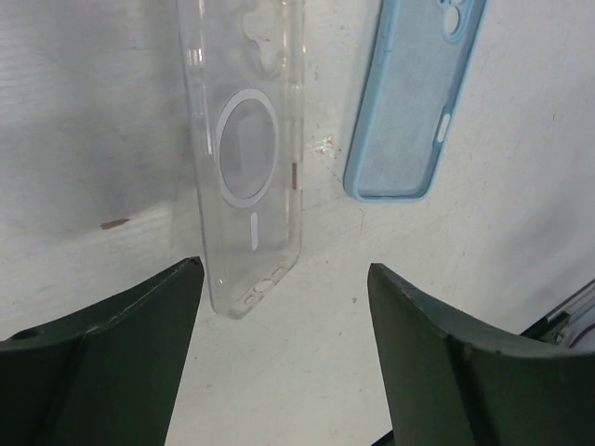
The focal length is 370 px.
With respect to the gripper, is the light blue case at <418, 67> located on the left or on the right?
right
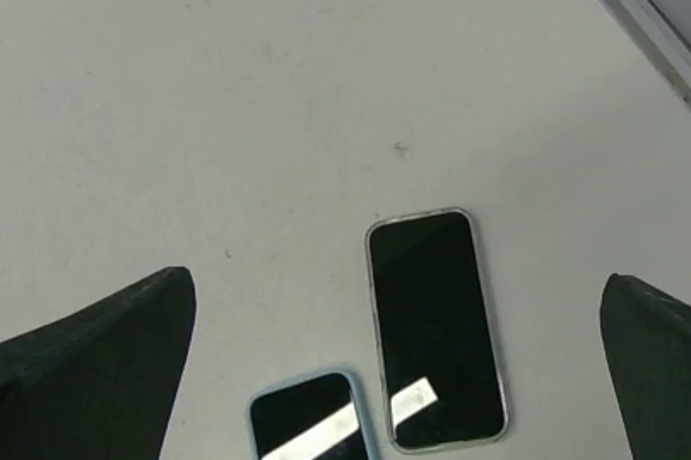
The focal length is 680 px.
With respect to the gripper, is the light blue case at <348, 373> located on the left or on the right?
left
